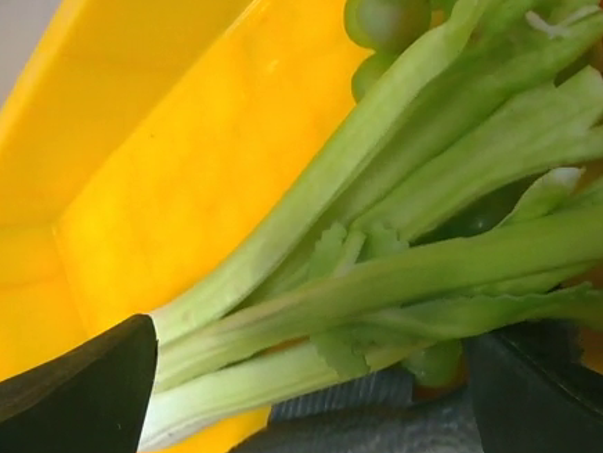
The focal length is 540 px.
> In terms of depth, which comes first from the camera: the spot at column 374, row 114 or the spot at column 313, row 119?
spot at column 374, row 114
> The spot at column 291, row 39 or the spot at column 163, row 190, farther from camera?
spot at column 163, row 190
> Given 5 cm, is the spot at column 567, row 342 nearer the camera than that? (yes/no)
No
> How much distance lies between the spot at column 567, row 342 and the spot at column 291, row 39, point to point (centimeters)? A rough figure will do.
15
